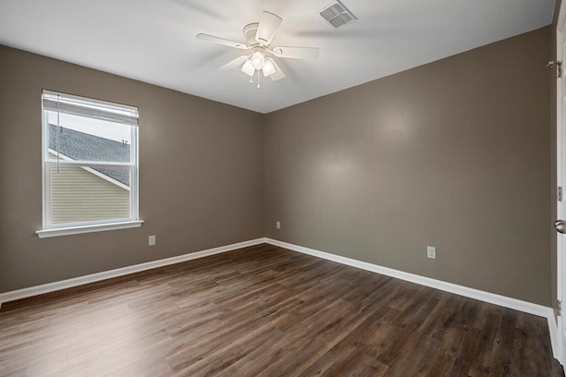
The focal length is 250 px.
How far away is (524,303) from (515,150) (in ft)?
4.53

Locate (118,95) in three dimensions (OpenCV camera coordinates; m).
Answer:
(-2.04, -1.16, 3.13)

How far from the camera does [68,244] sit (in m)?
2.82

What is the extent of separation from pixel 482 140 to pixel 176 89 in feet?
12.4

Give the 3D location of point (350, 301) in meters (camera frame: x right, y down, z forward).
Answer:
(0.67, 1.11, 2.46)

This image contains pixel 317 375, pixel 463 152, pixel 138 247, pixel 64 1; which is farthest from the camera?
pixel 138 247

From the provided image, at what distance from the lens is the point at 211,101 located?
158 inches

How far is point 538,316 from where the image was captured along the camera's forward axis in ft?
6.96

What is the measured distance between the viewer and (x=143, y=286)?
2828mm

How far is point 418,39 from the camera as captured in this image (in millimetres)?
2288

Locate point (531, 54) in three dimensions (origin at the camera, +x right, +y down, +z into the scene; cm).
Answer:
(220, -119, 216)

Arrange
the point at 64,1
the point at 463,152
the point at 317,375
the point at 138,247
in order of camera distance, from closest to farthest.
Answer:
the point at 317,375, the point at 64,1, the point at 463,152, the point at 138,247

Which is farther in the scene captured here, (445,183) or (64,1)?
(445,183)

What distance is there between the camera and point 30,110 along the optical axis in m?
2.60

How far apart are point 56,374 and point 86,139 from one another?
2.43 meters

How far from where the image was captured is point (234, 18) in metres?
2.03

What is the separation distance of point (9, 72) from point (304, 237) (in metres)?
3.97

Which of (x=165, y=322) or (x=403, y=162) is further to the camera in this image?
(x=403, y=162)

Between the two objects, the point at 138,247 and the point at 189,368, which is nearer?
the point at 189,368

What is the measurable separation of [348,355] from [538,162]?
2.29 meters

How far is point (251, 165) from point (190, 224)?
149 centimetres

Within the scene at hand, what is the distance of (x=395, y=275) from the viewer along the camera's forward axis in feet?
9.96

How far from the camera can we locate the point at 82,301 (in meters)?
2.49
